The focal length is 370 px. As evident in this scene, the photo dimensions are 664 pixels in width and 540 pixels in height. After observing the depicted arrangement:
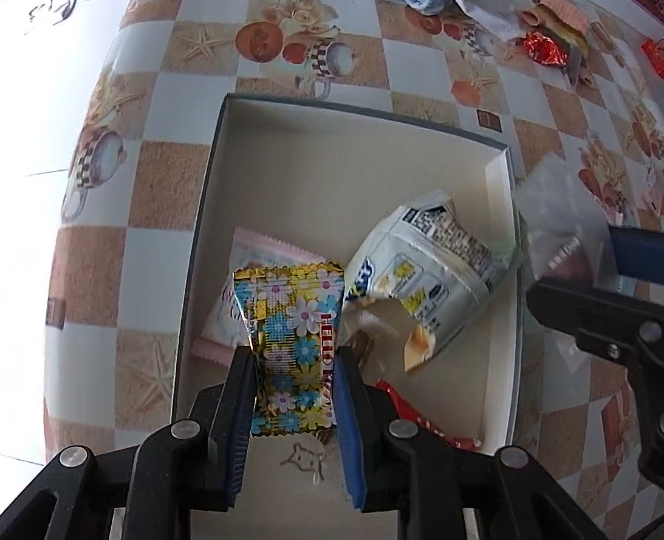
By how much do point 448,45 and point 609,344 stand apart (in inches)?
13.02

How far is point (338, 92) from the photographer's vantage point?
10.63 inches

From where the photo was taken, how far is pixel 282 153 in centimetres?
24.6

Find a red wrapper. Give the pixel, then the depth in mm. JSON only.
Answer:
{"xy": [545, 49], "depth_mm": 318}

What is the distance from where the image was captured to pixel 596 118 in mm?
337

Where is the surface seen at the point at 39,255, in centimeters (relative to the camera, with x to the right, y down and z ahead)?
(-70.4, -3.4, 70.2)

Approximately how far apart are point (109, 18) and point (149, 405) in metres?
1.269

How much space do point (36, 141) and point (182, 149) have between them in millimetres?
917

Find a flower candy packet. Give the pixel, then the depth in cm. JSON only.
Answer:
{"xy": [293, 337], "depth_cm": 11.7}

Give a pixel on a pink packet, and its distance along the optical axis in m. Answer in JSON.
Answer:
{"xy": [222, 323], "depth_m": 0.203}

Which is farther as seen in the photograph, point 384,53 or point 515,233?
point 384,53

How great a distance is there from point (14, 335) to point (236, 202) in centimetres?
84.1

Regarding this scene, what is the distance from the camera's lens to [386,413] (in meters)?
0.092

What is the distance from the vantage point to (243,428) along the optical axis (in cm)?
9.0

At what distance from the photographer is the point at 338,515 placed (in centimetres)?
20.5

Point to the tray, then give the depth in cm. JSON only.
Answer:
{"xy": [350, 112], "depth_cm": 23.2}

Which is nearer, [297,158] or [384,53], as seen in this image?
[297,158]

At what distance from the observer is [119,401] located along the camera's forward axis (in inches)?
7.65

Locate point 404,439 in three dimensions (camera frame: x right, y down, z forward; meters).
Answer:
(0.017, 0.038, 0.078)

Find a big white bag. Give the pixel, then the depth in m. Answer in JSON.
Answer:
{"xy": [429, 276], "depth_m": 0.187}

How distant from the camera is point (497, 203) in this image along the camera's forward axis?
25.8cm

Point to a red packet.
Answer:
(420, 420)

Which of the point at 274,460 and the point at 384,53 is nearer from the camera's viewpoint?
the point at 274,460
